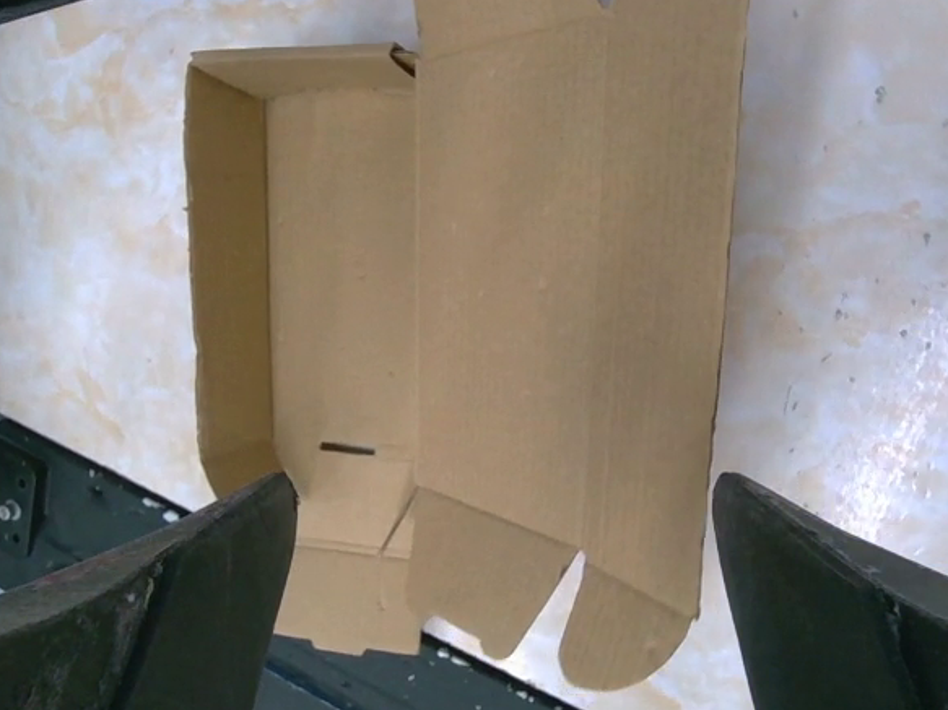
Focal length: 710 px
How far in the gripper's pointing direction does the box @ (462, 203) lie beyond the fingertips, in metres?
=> approximately 0.138 metres
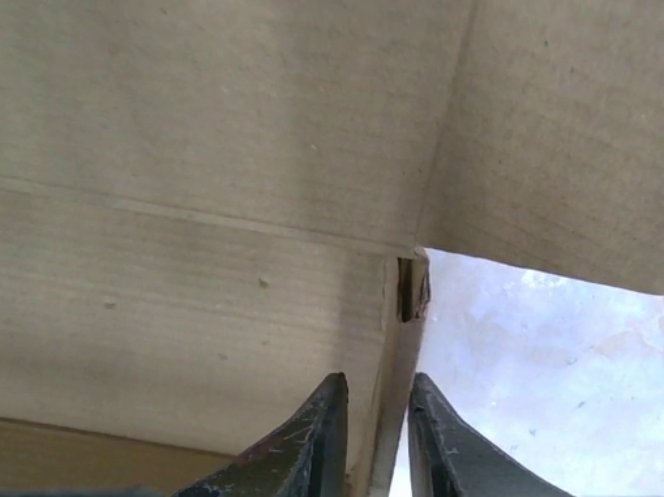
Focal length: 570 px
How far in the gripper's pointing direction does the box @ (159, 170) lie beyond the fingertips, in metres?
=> approximately 0.019 metres
